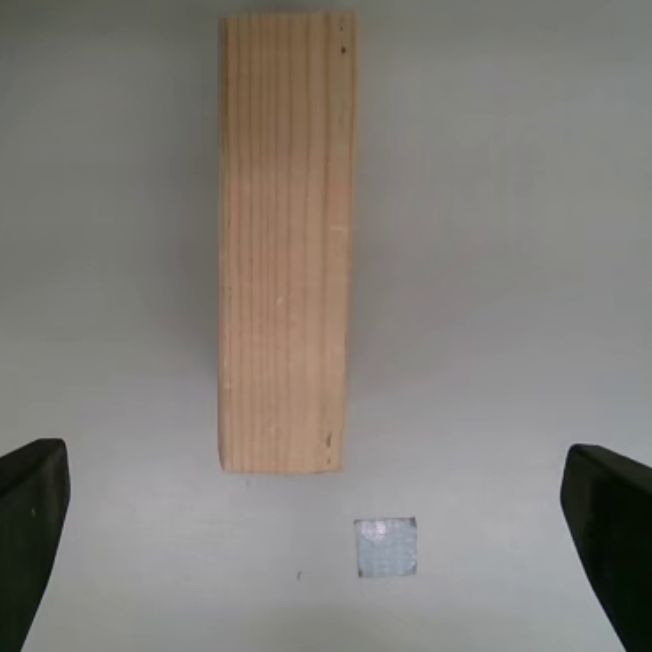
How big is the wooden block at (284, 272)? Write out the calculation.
True size ~ 12.2 cm
Edge pixels: (281, 470), (290, 14)
Size in the image = sqrt((290 - 281)**2 + (470 - 14)**2) = 456 px
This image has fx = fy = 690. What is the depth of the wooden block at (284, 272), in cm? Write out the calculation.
Distance from the camera = focal length * true size / size in the image = 690 * 12.2 / 456 = 18.5 cm
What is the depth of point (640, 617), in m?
0.087
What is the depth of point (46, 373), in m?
0.262
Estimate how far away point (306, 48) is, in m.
0.174
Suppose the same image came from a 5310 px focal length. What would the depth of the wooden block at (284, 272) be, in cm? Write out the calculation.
Distance from the camera = focal length * true size / size in the image = 5310 * 12.2 / 456 = 142.1 cm
